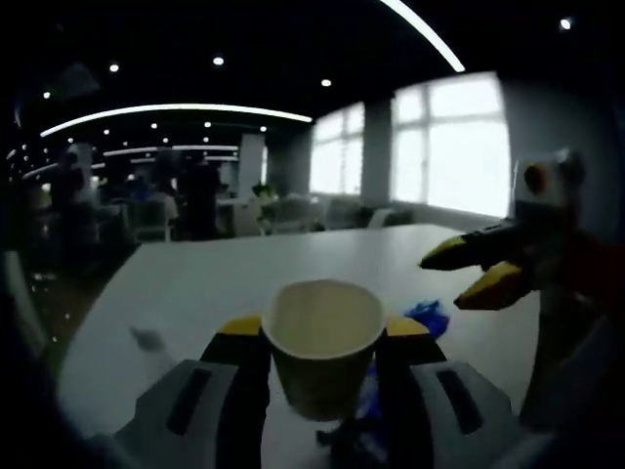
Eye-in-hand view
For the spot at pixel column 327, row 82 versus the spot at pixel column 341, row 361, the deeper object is the spot at pixel column 327, row 82.
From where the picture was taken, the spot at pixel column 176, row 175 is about 248 cm away.
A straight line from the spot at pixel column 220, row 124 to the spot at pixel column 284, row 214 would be 371 cm long.
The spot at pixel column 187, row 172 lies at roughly 219 cm from the camera.
